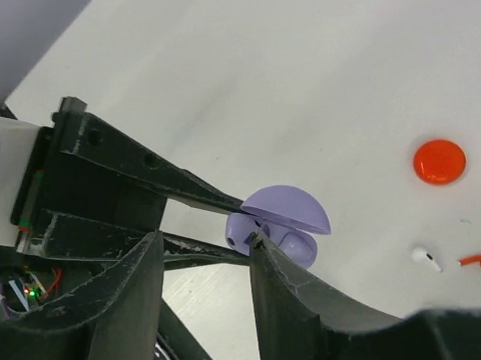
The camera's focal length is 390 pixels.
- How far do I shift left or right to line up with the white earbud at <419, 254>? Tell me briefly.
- Around 22 centimeters to the right.
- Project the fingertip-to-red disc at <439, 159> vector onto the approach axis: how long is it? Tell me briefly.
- 20 centimeters in the pointing direction.
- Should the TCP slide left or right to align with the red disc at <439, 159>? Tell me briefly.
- Easy: right.
